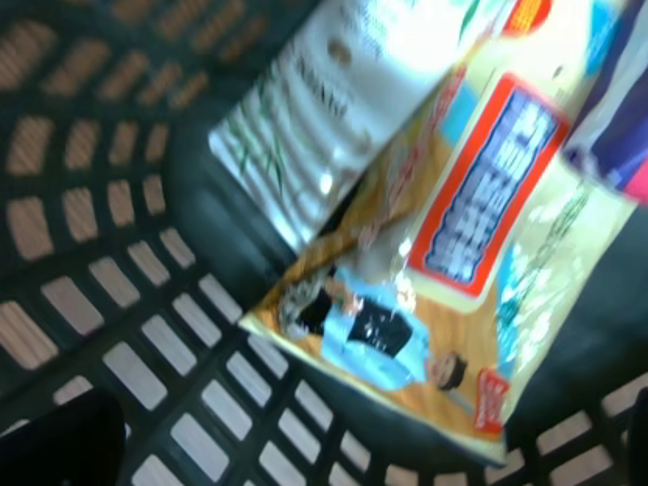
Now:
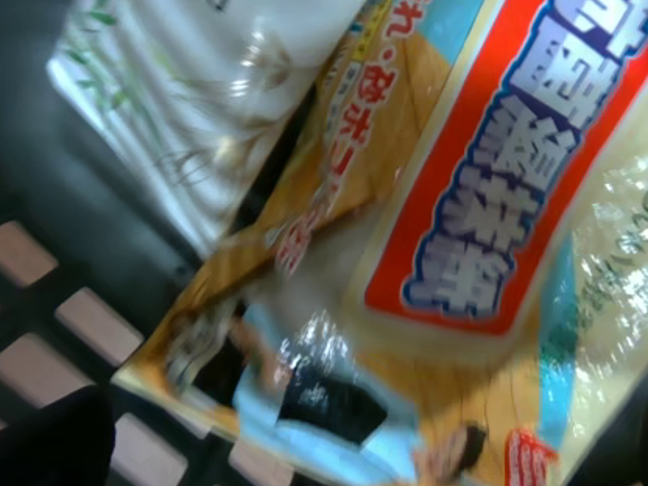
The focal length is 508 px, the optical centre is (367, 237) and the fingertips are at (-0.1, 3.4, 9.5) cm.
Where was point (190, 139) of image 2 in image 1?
[307, 179]
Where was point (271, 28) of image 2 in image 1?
[365, 126]
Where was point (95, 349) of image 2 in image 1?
[221, 312]
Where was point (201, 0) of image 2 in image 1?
[330, 110]
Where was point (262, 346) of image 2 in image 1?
[346, 289]
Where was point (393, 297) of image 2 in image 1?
[419, 261]
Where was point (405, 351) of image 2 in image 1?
[424, 296]
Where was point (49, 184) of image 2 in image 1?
[191, 212]
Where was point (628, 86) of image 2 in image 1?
[539, 165]
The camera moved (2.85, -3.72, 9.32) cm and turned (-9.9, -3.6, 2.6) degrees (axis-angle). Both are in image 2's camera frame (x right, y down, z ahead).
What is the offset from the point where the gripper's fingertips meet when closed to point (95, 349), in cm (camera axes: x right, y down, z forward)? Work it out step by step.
In image 1: (221, 312)
Lens distortion: small
With the camera's turn undone = (221, 312) rotated by (9.9, 3.6, -2.6) degrees = (258, 229)
Disparity in x = 258 - 95 = 163 px
Pixels from centre = 258 - 367 = -109 px
Depth = (focal length * move right - pixels from centre * move ahead) / disparity = (508 * 2.85 - (-109) * 9.32) / 163 = (1447.8 - (-1015.88)) / 163 = 2463.68 / 163 = 15.1 cm
Right of the camera = (x - centre x) * depth / focal length = (95 - 367) * 15.1 / 508 = -8.1 cm
Down from the camera = (y - centre y) * depth / focal length = (349 - 237) * 15.1 / 508 = 3.3 cm
Offset = (right, down, depth) - fingertips = (-8.1, 3.3, 15.1) - (-0.1, 3.4, 9.5) = (-8.0, -0.1, 5.6) cm
Between the fingers? no
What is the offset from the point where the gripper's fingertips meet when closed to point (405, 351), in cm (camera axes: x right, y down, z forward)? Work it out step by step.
In image 1: (424, 296)
Lens distortion: small
With the camera's turn undone = (424, 296) rotated by (9.9, 3.6, -2.6) degrees = (457, 205)
Disparity in y = 205 - 351 = -146 px
Pixels from centre = 205 - 237 = -32 px
Depth = (focal length * move down - pixels from centre * move ahead) / disparity = (508 * (-3.72) - (-32) * 9.32) / (-146) = (-1889.76 - (-298.24)) / (-146) = -1591.52 / (-146) = 10.9 cm
Right of the camera = (x - centre x) * depth / focal length = (405 - 367) * 10.9 / 508 = 0.8 cm
Down from the camera = (y - centre y) * depth / focal length = (351 - 237) * 10.9 / 508 = 2.4 cm
Offset = (right, down, depth) - fingertips = (0.8, 2.4, 10.9) - (-0.1, 3.4, 9.5) = (0.9, -1.0, 1.4) cm
Between the fingers? no
